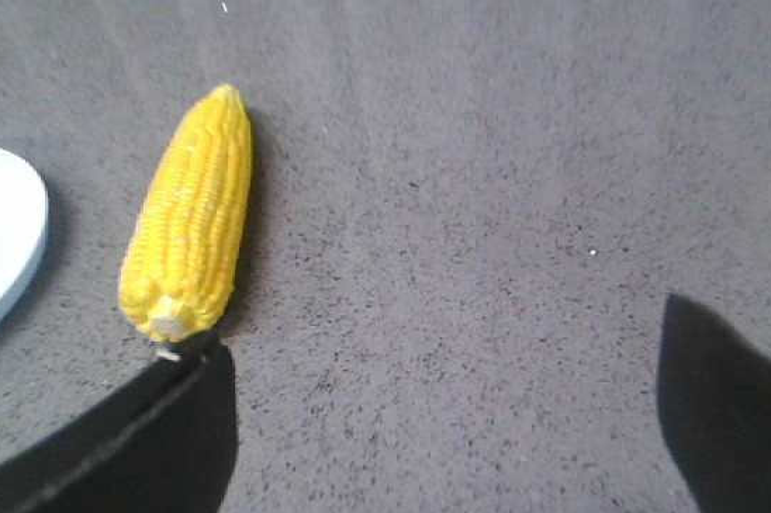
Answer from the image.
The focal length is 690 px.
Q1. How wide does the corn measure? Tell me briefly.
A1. Approximately 0.049m.

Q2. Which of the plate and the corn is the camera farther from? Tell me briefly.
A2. The plate.

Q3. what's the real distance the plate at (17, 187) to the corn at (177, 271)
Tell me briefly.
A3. Around 0.160m, point to point.

